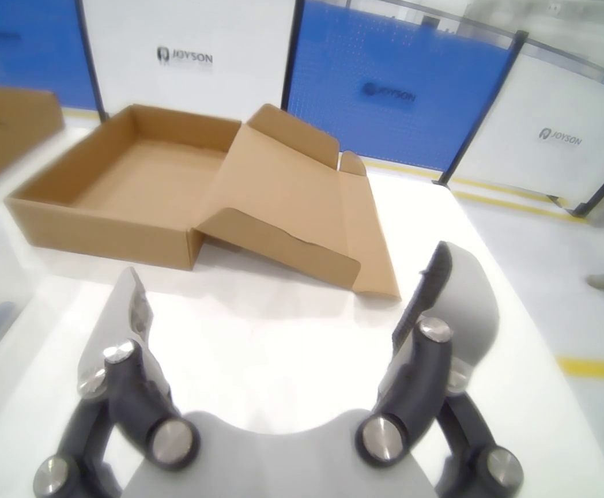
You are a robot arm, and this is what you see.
### whats closer to the camera the spot at (238, 34) or the spot at (501, 227)
The spot at (238, 34) is closest.

### Give the depth of the spot at (181, 291) relative to the camera.
Close to 1.0 feet.

### What distance is the spot at (54, 208) from the camera at?
Around 0.9 feet.

### 2 feet — is the spot at (203, 315) closer than that to the camera? Reply YES or NO.
YES.

### depth of the spot at (200, 8)
Looks like 5.8 feet.

